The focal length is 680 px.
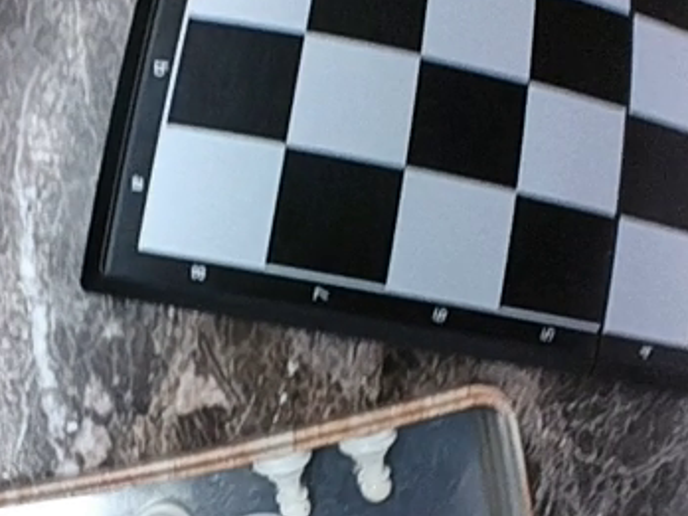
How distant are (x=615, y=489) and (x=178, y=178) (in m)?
0.163

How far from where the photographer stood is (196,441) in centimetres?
18.2

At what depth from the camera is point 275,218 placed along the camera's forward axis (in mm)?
171

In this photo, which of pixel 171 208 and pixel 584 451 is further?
pixel 584 451

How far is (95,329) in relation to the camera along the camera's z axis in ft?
0.590

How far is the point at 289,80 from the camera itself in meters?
0.173

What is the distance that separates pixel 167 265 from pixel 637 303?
0.430ft

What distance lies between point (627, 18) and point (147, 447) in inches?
7.50

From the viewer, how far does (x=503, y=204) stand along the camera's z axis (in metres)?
0.179

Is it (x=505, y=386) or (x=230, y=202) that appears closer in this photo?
(x=230, y=202)

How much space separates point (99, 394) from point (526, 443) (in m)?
0.127

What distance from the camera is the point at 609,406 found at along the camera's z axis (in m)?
0.199

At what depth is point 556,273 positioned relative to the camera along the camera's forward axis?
0.181 m

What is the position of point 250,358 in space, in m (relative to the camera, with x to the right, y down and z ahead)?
(-0.026, 0.028, 0.185)

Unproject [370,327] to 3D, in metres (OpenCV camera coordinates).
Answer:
(0.007, 0.018, 0.174)

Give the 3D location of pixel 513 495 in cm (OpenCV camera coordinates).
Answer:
(5.1, 6.9, 18.8)

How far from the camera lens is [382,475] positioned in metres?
0.180

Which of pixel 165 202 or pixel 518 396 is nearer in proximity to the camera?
pixel 165 202

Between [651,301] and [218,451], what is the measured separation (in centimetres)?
13.0

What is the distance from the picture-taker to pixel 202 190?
16.9cm
